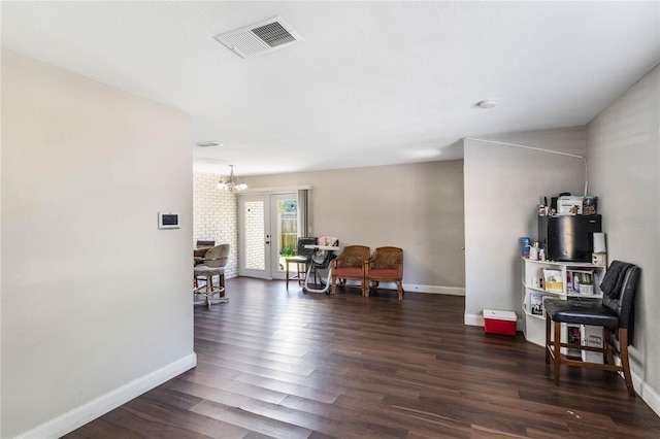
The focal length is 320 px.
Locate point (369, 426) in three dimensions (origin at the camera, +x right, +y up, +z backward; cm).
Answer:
(27, -140, -213)

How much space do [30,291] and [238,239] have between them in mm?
5962

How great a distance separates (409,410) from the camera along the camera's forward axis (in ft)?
7.52

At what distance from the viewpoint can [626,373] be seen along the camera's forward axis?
2477 millimetres

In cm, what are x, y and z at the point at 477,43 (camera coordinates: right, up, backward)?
(90, 106, -191)

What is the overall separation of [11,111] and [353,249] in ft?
17.8

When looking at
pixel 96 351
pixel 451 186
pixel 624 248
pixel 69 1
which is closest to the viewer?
pixel 69 1

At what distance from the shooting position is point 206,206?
7.19 metres

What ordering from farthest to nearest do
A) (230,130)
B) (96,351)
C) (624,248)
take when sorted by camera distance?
(230,130)
(624,248)
(96,351)

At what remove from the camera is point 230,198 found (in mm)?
7828

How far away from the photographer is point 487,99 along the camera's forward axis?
279cm

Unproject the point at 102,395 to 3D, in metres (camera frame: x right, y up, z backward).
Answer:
(-1.69, -1.31, -2.35)

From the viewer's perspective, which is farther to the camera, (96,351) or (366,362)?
(366,362)

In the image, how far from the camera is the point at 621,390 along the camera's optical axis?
2533 millimetres

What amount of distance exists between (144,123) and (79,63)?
631 mm

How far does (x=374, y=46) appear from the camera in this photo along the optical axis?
6.35 ft

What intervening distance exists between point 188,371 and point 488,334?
11.0ft

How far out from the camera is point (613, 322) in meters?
2.48

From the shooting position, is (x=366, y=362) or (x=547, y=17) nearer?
(x=547, y=17)

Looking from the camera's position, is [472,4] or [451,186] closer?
[472,4]

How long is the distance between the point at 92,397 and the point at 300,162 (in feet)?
14.7

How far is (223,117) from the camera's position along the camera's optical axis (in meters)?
3.26

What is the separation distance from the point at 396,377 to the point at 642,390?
184 cm
